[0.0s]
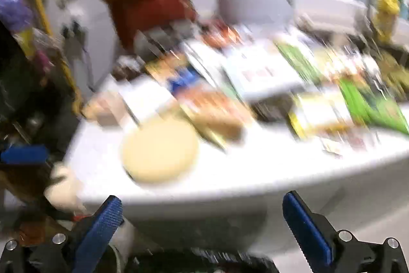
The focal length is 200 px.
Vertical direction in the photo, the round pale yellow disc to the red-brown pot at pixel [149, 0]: up.
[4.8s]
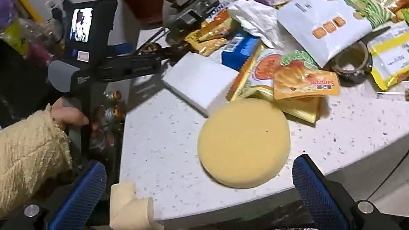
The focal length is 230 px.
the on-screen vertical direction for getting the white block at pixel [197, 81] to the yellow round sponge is down
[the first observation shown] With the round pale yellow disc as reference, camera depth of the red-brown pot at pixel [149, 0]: farther.
